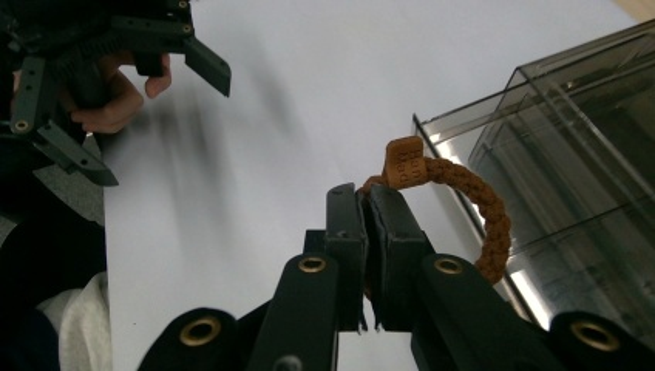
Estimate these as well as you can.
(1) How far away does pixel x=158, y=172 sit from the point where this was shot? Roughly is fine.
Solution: 0.30 m
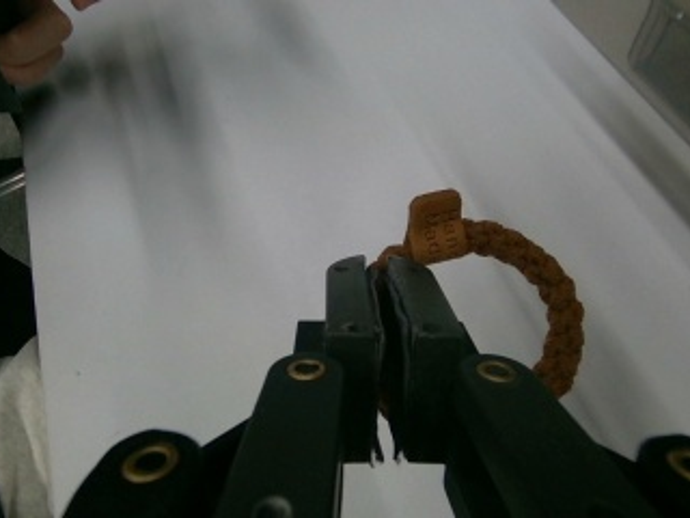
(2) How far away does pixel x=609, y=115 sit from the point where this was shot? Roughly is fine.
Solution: 0.20 m
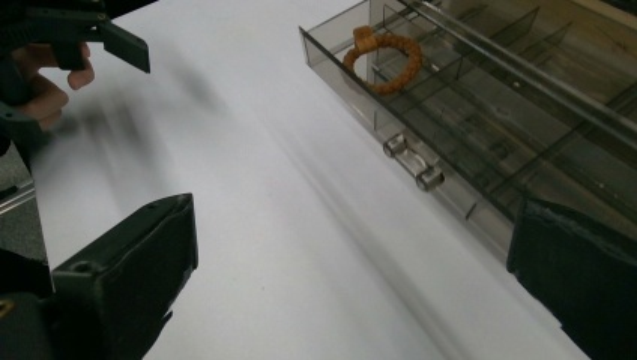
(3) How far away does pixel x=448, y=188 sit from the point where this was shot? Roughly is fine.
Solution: 0.16 m
